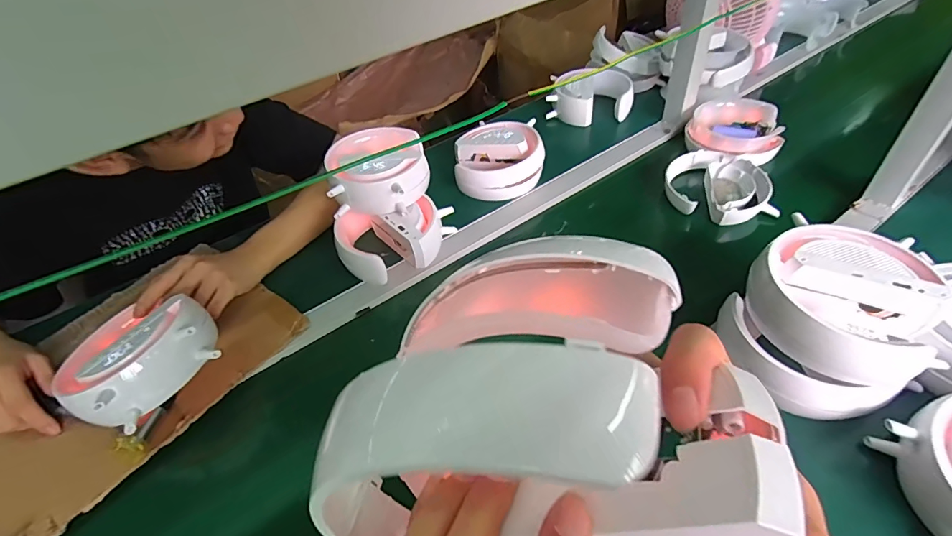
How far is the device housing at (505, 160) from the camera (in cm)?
75.8
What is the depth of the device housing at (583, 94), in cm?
89.3
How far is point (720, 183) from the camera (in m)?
0.674
